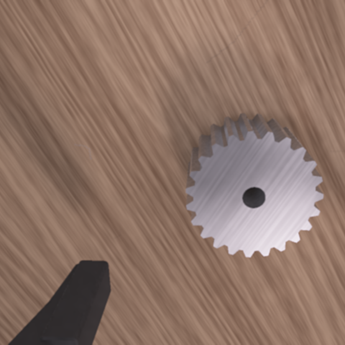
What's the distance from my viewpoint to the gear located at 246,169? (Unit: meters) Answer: 0.109
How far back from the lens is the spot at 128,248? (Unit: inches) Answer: 5.8
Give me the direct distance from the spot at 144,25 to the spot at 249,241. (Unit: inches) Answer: 2.8
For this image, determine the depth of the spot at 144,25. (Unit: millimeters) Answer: 120
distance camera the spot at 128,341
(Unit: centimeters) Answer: 16.1
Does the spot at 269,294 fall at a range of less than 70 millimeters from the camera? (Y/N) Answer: N
